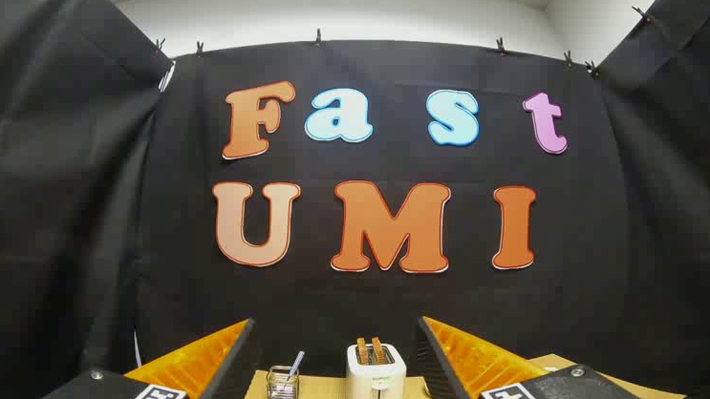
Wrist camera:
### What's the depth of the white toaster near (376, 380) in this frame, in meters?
0.518 meters

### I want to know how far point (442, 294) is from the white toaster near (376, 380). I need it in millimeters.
380 millimeters

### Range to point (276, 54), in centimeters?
112.9 centimeters

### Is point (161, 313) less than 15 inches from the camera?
no

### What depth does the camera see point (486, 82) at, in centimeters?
105.1 centimeters

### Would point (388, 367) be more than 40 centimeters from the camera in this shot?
yes

